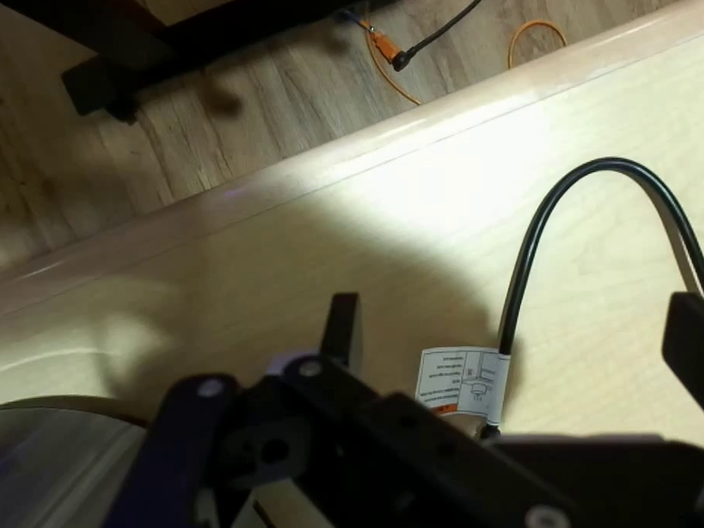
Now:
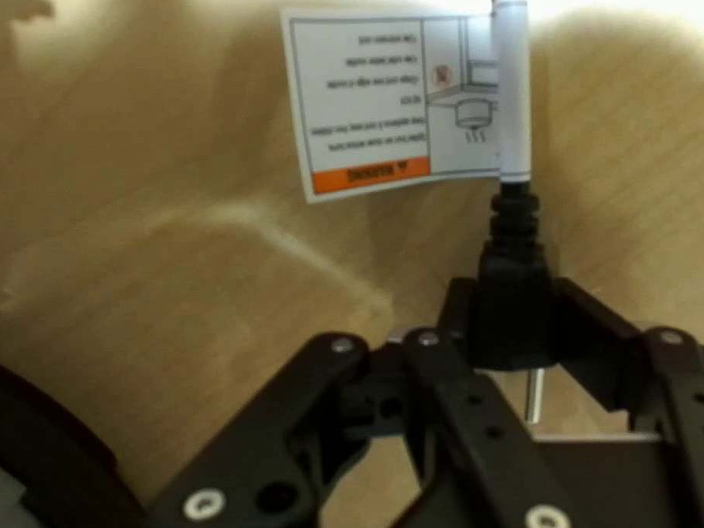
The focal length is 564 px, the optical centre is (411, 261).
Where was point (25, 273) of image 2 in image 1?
hidden
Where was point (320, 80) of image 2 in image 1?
[427, 374]
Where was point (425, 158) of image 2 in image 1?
[455, 404]
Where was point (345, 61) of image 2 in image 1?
[437, 367]
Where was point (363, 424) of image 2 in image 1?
on the gripper
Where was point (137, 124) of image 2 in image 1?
hidden
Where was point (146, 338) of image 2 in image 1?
hidden
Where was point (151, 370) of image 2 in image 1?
hidden
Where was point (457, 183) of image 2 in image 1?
[466, 415]
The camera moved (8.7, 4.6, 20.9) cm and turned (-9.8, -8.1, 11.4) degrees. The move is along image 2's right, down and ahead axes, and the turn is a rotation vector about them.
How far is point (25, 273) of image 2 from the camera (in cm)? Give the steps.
Same point in image 1: hidden, so can't triangulate
Depth by eye ≈ 17.3 cm
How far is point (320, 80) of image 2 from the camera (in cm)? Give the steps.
Same point in image 1: (427, 374)
Lens distortion: small
Without the rotation = (427, 374) rotated by (9.8, 8.1, -11.4) degrees = (519, 264)
Parallax in x = 519 − 320 = 199 px
Pixels from centre = 519 − 411 = 108 px
Depth = (focal length × move right − pixels from centre × move ahead) ÷ parallax = (564 × 8.7 − 108 × 20.9) ÷ 199 = (4906.8 − 2257.2) ÷ 199 = 2649.6 ÷ 199 = 13.3 cm
